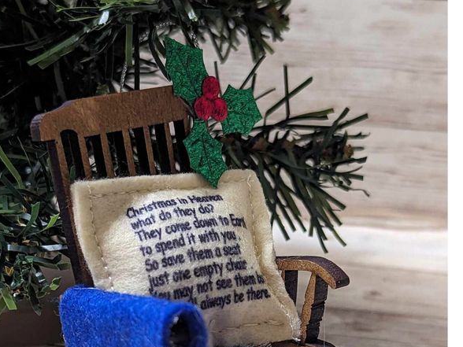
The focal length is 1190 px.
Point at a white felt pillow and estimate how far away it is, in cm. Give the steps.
Pixel: (190, 249)
Endpoints: (72, 187), (298, 318)
Span in the image = sqrt((298 - 72)^2 + (318 - 187)^2) = 261 px
Actual span ≈ 6.1 cm
Distance = focal length * actual span / span in the image = 1190 * 6.1 / 261 = 27.8 cm
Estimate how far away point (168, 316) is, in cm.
24.2
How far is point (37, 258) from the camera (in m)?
0.29
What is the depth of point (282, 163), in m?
0.33
